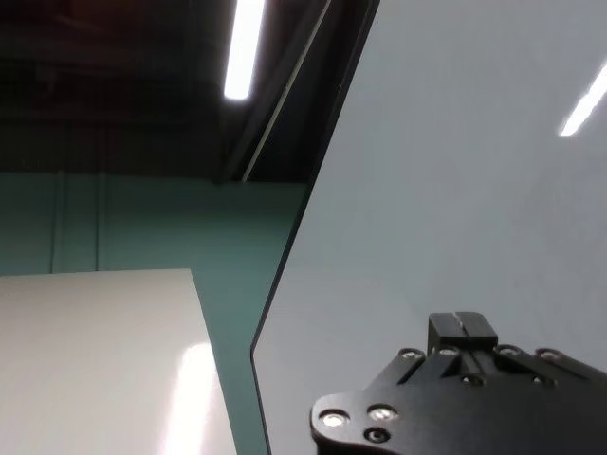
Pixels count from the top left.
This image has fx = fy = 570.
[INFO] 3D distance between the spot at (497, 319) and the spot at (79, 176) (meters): 2.06
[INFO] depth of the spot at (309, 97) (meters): 2.37
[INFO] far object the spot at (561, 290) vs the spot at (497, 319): spot at (497, 319)
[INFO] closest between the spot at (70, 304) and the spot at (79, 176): spot at (70, 304)
